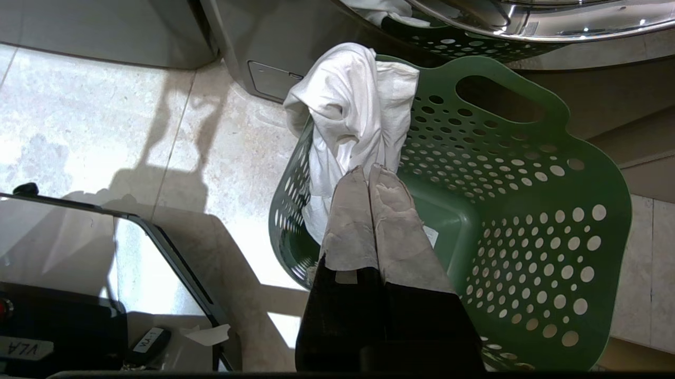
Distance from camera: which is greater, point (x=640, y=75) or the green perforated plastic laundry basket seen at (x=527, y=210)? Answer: The farther one is the green perforated plastic laundry basket seen at (x=527, y=210).
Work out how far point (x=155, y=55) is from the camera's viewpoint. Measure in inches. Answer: Point (x=155, y=55) sits about 24.9 inches away.
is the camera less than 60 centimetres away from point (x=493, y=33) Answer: yes
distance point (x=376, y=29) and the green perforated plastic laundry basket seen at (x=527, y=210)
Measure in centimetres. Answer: Approximately 35.4 centimetres.
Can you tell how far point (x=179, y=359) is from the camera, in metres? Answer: Estimated at 0.405 metres.
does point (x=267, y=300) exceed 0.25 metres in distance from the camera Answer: yes
